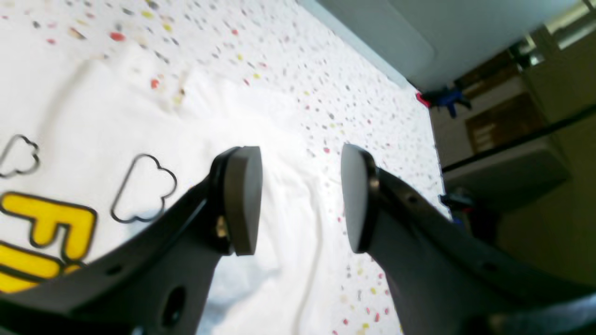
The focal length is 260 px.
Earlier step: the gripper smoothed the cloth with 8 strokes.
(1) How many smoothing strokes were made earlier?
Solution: The gripper made 8 smoothing strokes.
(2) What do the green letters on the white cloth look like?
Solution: The visible lettering on the white cloth is yellow with dark outlines, not green.
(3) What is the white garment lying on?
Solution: It is lying on a white surface with small colorful speckles.
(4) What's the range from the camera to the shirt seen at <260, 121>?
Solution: roughly 37.2cm
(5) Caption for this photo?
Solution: Gripper above a printed white garment
